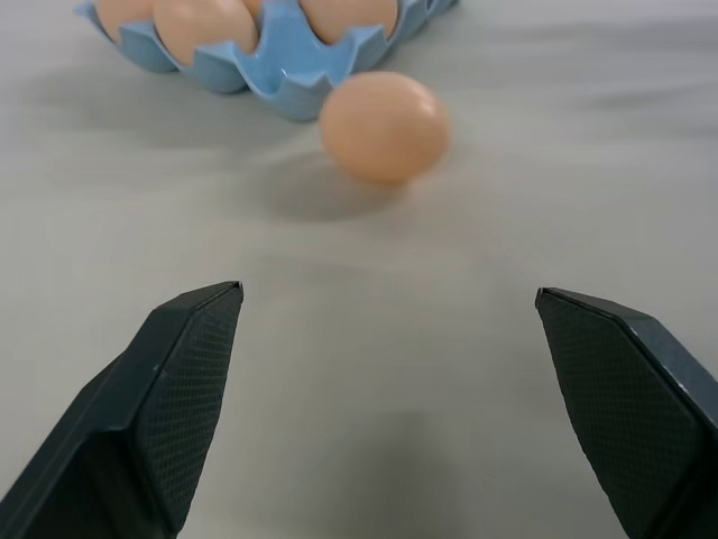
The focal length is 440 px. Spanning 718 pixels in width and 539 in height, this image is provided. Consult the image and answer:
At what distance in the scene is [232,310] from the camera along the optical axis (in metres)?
0.095

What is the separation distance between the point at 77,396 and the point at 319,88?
0.518ft

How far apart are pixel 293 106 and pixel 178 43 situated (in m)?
0.055

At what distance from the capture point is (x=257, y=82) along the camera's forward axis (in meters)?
0.189

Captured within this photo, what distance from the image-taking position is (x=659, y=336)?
0.227 feet

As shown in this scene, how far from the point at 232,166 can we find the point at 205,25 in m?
0.058

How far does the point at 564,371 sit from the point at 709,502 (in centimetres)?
3.2

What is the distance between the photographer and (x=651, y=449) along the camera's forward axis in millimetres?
68

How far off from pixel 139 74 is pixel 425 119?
0.179m

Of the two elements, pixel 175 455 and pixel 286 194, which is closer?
pixel 175 455

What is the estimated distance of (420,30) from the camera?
10.48 inches

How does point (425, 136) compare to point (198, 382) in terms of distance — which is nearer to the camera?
point (198, 382)

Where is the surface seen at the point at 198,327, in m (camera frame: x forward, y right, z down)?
(0.075, -0.027, 0.009)

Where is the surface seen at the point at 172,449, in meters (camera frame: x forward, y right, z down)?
(0.065, -0.027, 0.026)

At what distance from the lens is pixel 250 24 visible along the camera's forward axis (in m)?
0.197

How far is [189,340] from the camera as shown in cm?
7.1

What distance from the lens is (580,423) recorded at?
0.272 feet

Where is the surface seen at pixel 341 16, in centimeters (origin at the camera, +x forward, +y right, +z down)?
(21.5, -0.8, -12.5)

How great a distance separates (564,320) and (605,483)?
0.100 feet

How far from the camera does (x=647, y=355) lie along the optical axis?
0.065 meters

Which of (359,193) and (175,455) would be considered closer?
(175,455)
